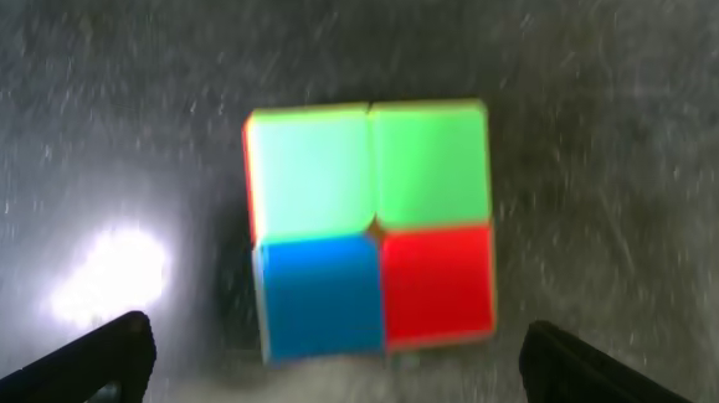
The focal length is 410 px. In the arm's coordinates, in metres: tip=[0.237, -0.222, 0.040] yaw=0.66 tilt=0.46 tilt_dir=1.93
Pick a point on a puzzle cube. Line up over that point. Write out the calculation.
Puzzle cube: pixel (370, 226)
Spot straight below the gripper: (339, 324)
Error right in the image ≈ 0.004 m
Error up in the image ≈ 0.026 m
Image right, in the arm's axes = (cos(yaw), sin(yaw)) = (cos(0.66), sin(0.66)) = (0.790, 0.613)
Image up, in the arm's axes = (-sin(yaw), cos(yaw)) = (-0.613, 0.790)
Move = error right * image right + error up * image up = 0.004 * (0.790, 0.613) + 0.026 * (-0.613, 0.790) = (-0.013, 0.023) m
Target = tip + move = (0.237, -0.222) + (-0.013, 0.023) = (0.224, -0.199) m
Length of the move = sqrt((-0.013)^2 + 0.023^2) = 0.026 m
Lined up before moving (within 0.02 m)? 0.026 >= 0.02, so no
